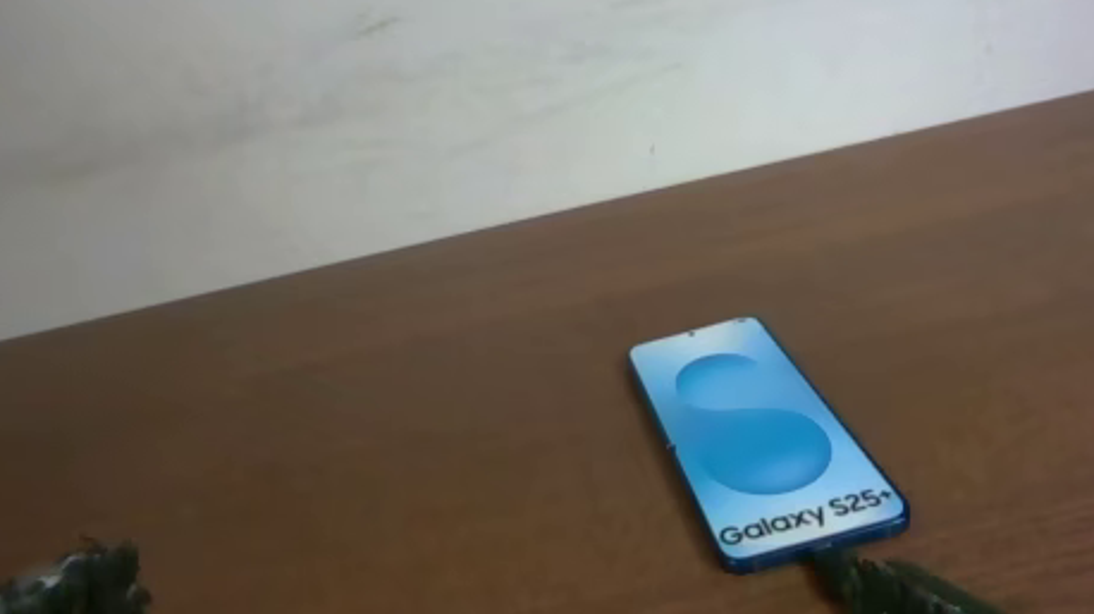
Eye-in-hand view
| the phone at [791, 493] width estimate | 7 cm |
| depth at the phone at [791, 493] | 31 cm |
